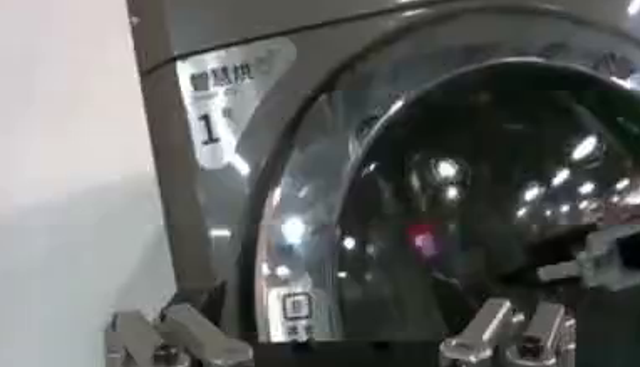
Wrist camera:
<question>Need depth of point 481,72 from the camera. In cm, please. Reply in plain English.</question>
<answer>I'd say 54.1 cm.</answer>
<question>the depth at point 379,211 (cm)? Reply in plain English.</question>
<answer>About 56.2 cm.</answer>
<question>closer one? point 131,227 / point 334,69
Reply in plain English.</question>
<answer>The nearer one is point 334,69.</answer>
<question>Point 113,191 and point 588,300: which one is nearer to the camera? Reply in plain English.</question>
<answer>Point 588,300.</answer>
